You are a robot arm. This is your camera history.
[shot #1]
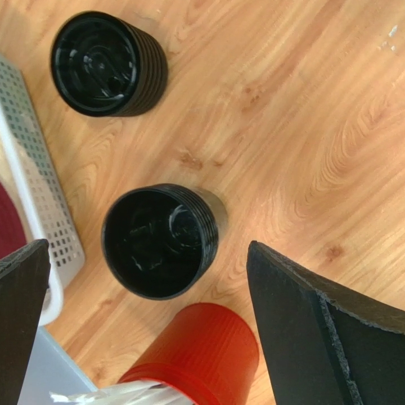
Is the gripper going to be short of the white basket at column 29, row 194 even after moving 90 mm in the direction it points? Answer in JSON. {"result": true}
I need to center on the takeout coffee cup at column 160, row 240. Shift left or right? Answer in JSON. {"result": "right"}
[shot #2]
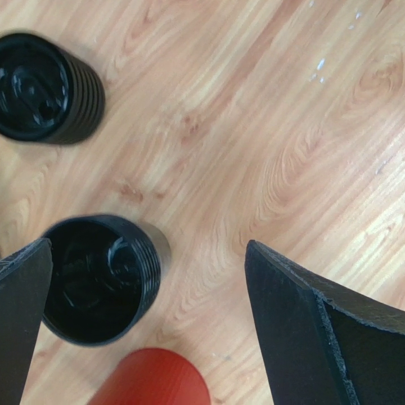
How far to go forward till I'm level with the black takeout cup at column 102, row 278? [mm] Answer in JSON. {"result_mm": 73}
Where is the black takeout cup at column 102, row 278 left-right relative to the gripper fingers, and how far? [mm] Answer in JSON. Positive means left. {"left_mm": 41}
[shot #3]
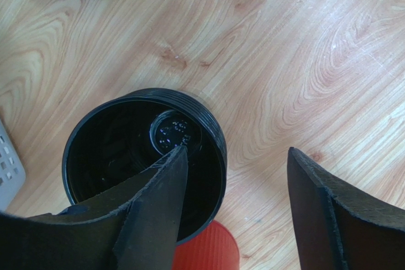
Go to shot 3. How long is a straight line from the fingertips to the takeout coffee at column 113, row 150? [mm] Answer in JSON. {"result_mm": 102}
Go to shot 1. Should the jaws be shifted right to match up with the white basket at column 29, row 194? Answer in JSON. {"result": false}
